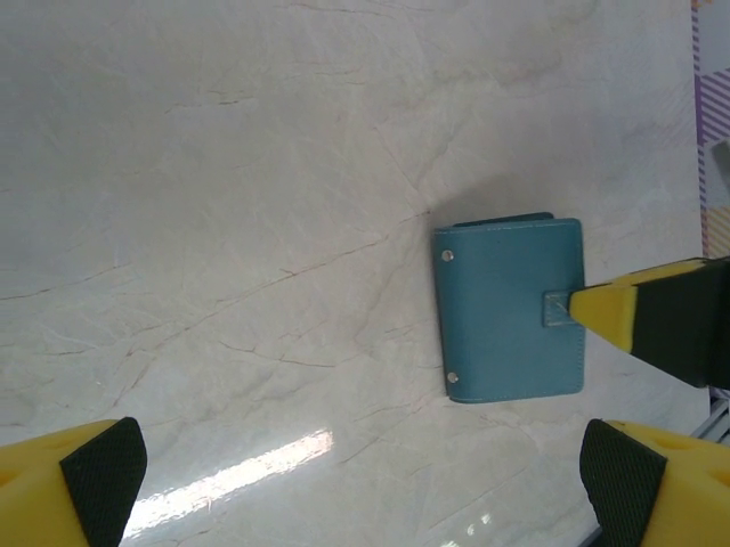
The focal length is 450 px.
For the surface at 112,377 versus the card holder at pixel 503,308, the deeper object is the card holder at pixel 503,308.
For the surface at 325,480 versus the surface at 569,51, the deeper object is the surface at 569,51.
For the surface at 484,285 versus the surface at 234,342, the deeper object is the surface at 484,285.
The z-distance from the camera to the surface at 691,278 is 205 millimeters.
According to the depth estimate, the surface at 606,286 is 234 millimeters from the camera.
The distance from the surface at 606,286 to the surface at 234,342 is 189 millimeters.
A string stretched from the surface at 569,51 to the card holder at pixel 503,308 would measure 244 millimeters.
